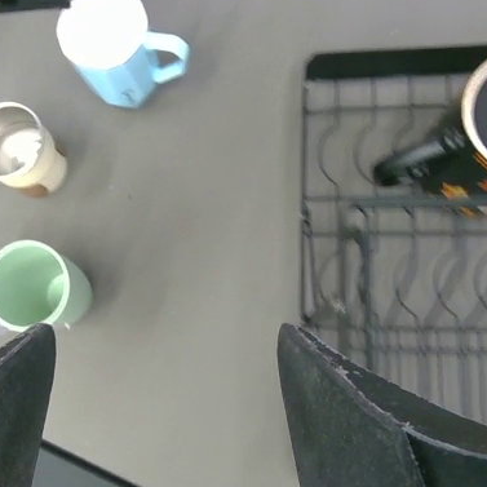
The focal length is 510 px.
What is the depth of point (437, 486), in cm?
6.0
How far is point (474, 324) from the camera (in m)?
0.458
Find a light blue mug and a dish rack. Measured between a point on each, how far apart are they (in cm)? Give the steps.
Light blue mug: pixel (107, 40), depth: about 45.3 cm
Dish rack: pixel (466, 310), depth: about 46.1 cm
Offset in the image plane: about 40.9 cm
Depth offset = 46.1 - 45.3 = 0.8 cm
Straight-line distance = sqrt(offset in the image plane^2 + depth offset^2) = sqrt(40.9^2 + 0.8^2) = 40.9 cm
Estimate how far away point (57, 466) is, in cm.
51.3
